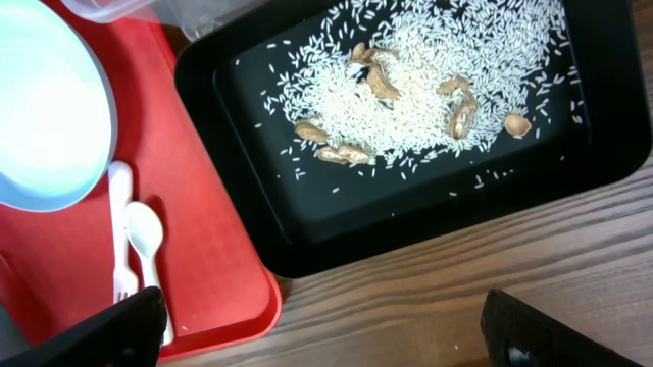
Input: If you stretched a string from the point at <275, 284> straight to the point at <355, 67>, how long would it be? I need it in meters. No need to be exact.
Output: The distance from the point at <275, 284> to the point at <355, 67> is 0.19 m.
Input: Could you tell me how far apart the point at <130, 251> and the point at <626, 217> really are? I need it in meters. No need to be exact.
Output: The vector from the point at <130, 251> to the point at <626, 217> has a length of 0.43 m.
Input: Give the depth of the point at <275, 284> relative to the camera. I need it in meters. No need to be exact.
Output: Looking through the camera, the point at <275, 284> is about 0.29 m away.
